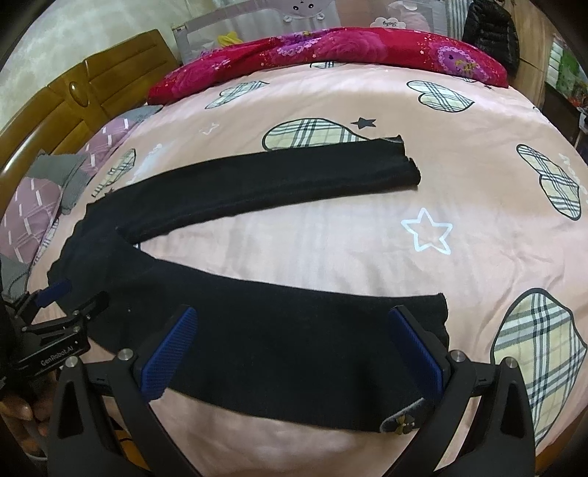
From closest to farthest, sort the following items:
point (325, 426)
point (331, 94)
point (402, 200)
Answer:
point (325, 426), point (402, 200), point (331, 94)

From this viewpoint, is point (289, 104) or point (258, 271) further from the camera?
point (289, 104)

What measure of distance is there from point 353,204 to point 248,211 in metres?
0.126

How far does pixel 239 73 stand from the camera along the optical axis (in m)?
0.710

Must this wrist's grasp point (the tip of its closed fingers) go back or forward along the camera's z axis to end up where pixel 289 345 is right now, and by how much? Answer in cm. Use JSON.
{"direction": "forward", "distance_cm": 3.3}

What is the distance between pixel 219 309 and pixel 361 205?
0.183 metres

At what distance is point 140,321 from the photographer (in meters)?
0.197

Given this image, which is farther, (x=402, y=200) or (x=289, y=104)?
(x=289, y=104)

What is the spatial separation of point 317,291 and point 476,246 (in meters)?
0.177

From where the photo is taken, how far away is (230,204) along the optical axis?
0.274 meters

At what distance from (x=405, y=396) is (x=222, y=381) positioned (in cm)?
14.5

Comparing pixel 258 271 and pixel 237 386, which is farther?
pixel 258 271

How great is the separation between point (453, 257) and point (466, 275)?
23mm

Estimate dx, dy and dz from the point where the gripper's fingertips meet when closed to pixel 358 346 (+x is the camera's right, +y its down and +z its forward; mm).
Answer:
(49, 42, 22)

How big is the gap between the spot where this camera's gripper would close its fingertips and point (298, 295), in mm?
57

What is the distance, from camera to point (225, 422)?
5.58 inches

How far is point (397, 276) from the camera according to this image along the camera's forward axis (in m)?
0.185

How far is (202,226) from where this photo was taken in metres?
0.280

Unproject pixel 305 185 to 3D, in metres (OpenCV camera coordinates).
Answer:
(0.015, -0.065, 0.262)

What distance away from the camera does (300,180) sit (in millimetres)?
268

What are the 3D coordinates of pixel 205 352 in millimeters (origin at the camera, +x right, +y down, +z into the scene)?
(-76, 97, 170)

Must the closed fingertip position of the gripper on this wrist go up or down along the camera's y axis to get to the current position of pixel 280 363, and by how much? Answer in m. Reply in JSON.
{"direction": "down", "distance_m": 0.058}

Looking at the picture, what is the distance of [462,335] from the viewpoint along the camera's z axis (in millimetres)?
137

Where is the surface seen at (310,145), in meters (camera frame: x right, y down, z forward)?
(0.029, -0.153, 0.336)

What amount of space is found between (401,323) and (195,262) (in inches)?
8.90

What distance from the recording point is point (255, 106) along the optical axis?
1.569 feet

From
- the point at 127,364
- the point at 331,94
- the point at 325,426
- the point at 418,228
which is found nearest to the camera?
the point at 127,364
